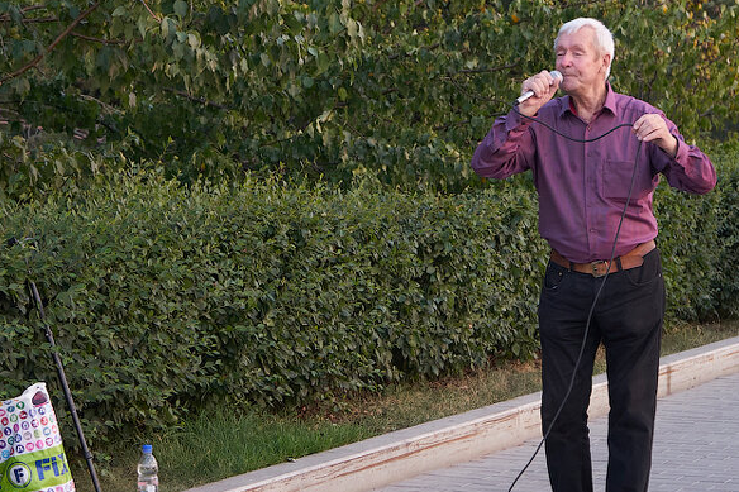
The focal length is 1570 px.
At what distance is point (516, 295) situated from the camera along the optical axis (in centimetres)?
1031

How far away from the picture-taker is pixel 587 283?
6.29 metres

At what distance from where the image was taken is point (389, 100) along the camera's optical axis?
37.9 feet

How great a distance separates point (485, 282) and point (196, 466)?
3.15 metres

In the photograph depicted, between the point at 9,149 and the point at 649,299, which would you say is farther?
the point at 9,149

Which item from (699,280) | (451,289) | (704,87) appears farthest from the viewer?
(704,87)

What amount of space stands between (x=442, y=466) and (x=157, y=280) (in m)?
1.85

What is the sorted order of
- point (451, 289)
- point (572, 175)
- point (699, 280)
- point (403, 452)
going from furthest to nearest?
point (699, 280)
point (451, 289)
point (403, 452)
point (572, 175)

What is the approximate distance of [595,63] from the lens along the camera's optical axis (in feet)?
20.3

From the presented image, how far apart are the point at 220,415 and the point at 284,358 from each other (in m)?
0.48

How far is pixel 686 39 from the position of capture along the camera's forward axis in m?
13.3

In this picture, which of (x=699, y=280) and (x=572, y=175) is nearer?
(x=572, y=175)

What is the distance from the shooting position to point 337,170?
434 inches

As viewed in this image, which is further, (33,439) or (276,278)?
(276,278)

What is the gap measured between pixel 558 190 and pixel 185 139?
5.12m

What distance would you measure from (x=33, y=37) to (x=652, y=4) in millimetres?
7976

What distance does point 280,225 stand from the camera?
326 inches

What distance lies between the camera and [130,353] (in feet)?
23.9

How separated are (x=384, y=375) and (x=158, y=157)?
2.66m

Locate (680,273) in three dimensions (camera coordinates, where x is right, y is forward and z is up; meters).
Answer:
(2.38, 12.11, -0.21)

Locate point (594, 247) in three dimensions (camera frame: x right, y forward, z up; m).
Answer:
(0.88, 6.21, -0.01)

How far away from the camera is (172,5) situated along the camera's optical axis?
856 cm

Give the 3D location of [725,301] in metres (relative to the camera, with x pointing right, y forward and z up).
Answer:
(3.02, 13.37, -0.47)
